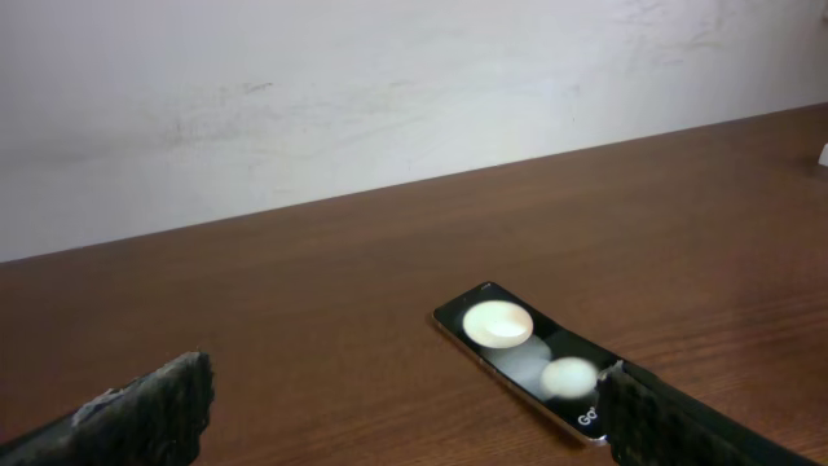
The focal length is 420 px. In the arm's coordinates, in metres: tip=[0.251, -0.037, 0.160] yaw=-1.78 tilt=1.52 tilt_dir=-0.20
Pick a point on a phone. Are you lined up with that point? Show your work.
Phone: pixel (547, 368)
Where the gripper would land if it went straight down: below the image
Error right in the image ~ 0.072 m
Error up in the image ~ 0.146 m
Image right, in the arm's axes = (cos(yaw), sin(yaw)) = (cos(-1.78), sin(-1.78)) = (-0.208, -0.978)
Image up, in the arm's axes = (-sin(yaw), cos(yaw)) = (0.978, -0.208)
Move = error right * image right + error up * image up = 0.072 * (-0.208, -0.978) + 0.146 * (0.978, -0.208) = (0.128, -0.101) m
New position = tip + move = (0.251, -0.037) + (0.128, -0.101) = (0.379, -0.138) m
Length of the move = sqrt(0.128**2 + (-0.101)**2) = 0.163 m
Lined up (within 0.02 m)? 0.163 >= 0.02, so no
